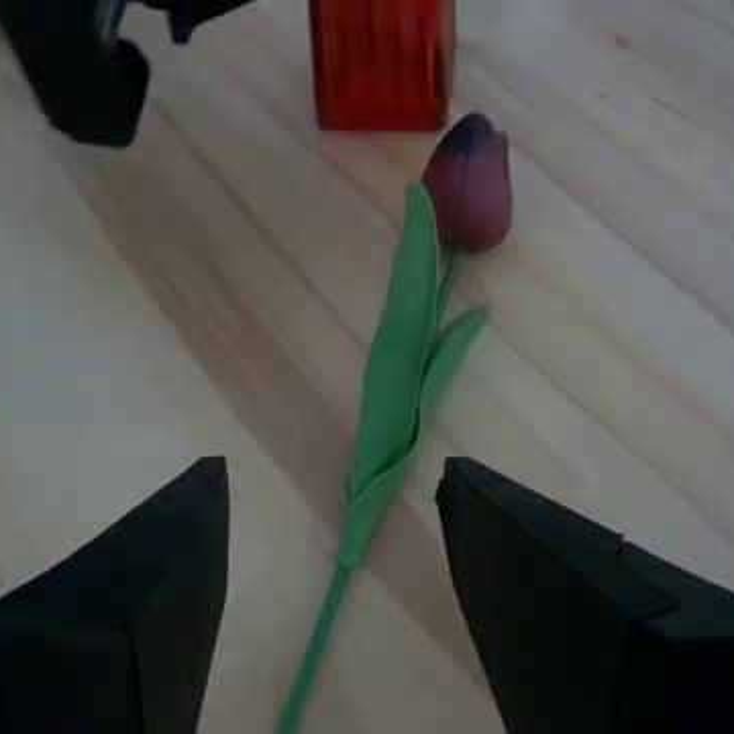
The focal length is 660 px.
Expressed in the hand's own frame, the displacement to the dark maroon tulip is 0.051 meters right, 0.037 meters up and 0.129 meters forward.
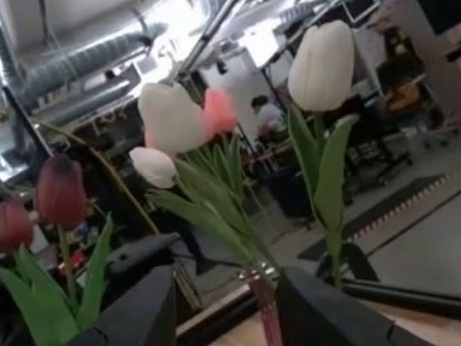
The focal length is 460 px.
Expressed in the hand's own frame, the displacement to the white tulips is 0.058 meters right, 0.040 meters up and 0.150 meters forward.
